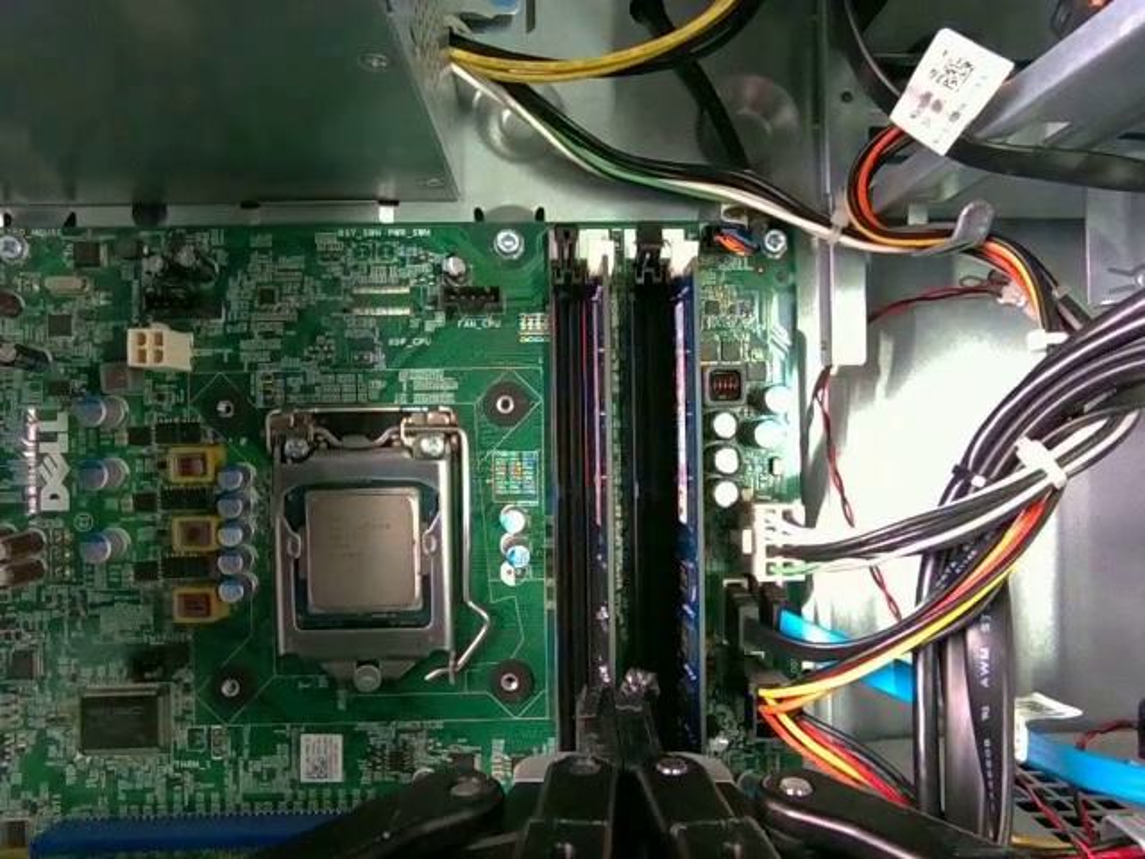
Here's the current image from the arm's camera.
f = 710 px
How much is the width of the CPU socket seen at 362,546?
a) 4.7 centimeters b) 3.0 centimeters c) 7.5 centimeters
a
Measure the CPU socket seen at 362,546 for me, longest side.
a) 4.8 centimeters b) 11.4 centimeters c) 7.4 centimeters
c
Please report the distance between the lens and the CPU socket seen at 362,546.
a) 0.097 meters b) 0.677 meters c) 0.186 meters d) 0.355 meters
c
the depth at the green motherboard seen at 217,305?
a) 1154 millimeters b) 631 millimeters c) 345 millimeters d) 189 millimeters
d
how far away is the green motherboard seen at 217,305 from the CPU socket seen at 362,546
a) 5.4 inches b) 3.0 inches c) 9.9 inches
b
